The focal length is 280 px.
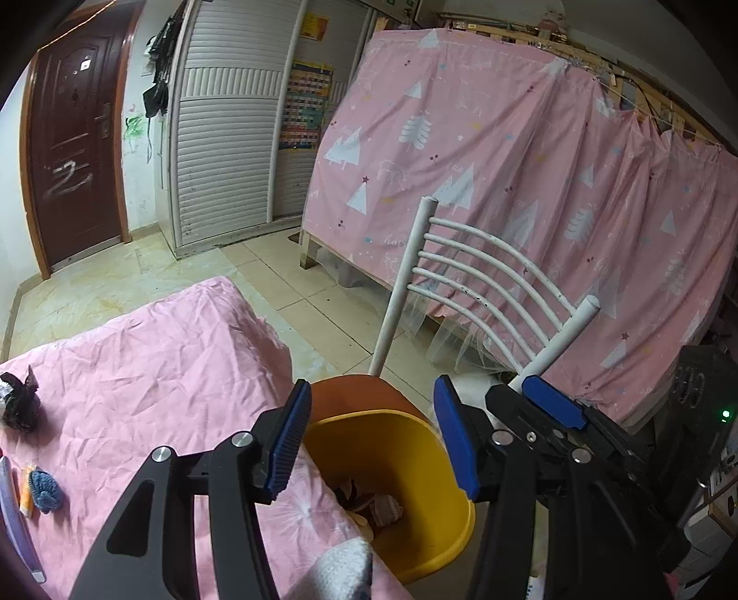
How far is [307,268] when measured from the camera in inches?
68.97

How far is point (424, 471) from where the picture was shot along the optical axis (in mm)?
375

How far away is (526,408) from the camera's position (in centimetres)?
12.8

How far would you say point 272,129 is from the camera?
1499mm

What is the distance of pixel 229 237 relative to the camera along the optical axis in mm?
1757

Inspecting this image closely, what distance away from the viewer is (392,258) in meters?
1.287

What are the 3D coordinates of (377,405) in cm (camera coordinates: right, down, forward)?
(1.7, 20.7, 62.9)

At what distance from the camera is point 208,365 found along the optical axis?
0.704 ft

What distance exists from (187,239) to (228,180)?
18.24 inches

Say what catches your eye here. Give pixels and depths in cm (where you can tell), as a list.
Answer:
- pink sheet (153, 369): 19.7 cm
- black crumpled bag (18, 405)
- yellow bin (415, 443): 37.8 cm
- small blue ball (44, 489)
- white metal chair (485, 286)
- pink curtain (530, 161): 86.1 cm

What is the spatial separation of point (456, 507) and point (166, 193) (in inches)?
74.49

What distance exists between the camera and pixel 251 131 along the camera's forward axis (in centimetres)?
140.2

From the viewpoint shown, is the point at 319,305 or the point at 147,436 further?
the point at 319,305

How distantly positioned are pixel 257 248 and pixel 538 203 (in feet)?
5.593

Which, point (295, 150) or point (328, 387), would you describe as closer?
point (328, 387)

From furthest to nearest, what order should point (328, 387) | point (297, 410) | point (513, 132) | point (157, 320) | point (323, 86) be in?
point (323, 86)
point (513, 132)
point (328, 387)
point (157, 320)
point (297, 410)

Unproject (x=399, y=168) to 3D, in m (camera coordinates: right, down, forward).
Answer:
(0.130, -0.655, 1.145)

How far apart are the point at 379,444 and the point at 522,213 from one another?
1031 millimetres
